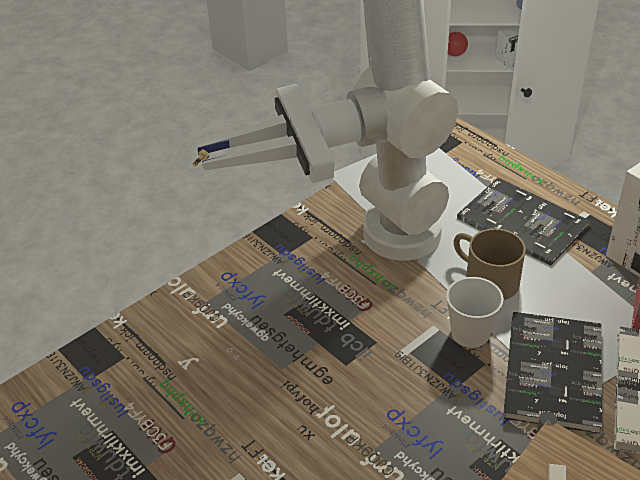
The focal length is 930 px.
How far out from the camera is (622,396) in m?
1.279

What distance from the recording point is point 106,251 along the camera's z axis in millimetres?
2803

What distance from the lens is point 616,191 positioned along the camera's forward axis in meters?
2.928

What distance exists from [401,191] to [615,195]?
66.27 inches

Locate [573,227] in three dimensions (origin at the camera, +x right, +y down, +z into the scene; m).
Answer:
(0.421, -0.021, 1.545)

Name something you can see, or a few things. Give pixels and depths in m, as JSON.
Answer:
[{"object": "mug", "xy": [496, 253], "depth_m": 1.484}, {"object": "book", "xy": [525, 219], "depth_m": 1.563}]

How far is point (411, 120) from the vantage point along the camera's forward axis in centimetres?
119.7

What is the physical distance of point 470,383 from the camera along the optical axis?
4.361 feet

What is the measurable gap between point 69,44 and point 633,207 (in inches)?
110.48

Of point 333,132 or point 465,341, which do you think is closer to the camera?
point 333,132

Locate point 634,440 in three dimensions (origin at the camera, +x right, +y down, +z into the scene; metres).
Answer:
(0.415, 0.265, 1.227)

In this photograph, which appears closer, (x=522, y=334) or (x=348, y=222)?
(x=522, y=334)

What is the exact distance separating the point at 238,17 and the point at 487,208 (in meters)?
2.024

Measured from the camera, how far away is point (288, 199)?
2.952 metres

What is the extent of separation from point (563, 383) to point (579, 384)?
2.2 cm

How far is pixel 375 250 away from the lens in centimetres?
152.1

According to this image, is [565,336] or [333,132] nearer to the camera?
[333,132]

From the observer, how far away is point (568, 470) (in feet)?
3.281
